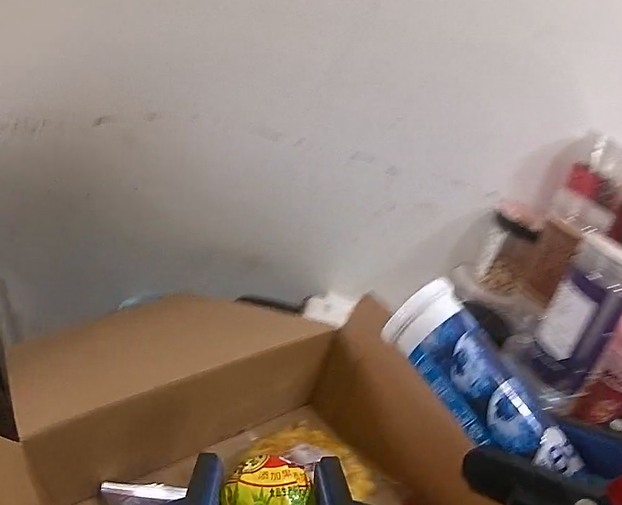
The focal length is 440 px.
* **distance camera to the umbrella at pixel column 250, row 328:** Not in view
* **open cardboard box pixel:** column 166, row 399
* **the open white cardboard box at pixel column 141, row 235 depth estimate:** No open white cardboard box visible
